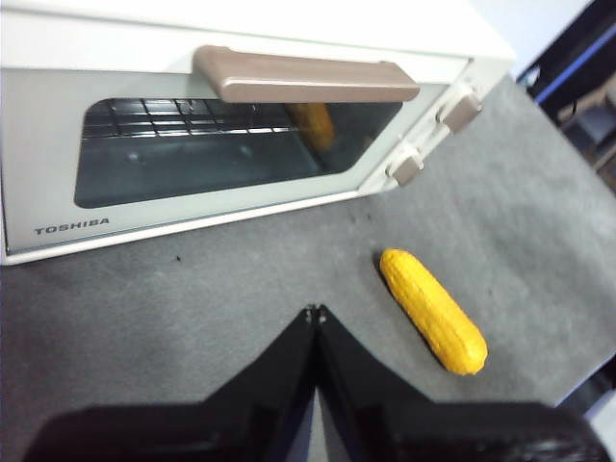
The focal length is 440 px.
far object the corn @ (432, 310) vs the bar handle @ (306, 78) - The corn
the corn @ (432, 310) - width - 4.4 cm
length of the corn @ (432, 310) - 13.7 cm
